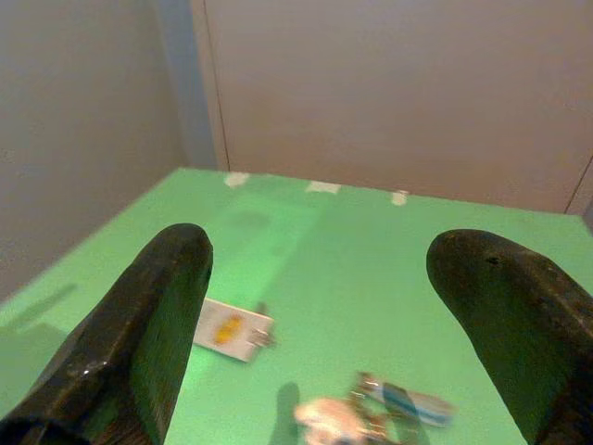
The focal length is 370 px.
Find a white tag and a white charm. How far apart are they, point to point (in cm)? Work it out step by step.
White tag: at (229, 329), depth ≈ 32.9 cm
White charm: at (334, 424), depth ≈ 25.1 cm
Offset in the image plane ≈ 9.5 cm
Depth offset = 32.9 - 25.1 = 7.8 cm
Distance = sqrt(offset in the image plane^2 + depth offset^2) = sqrt(9.5^2 + 7.8^2) = 12.3 cm
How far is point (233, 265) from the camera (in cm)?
41.7
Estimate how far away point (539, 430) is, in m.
0.069
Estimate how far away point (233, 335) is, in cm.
32.3
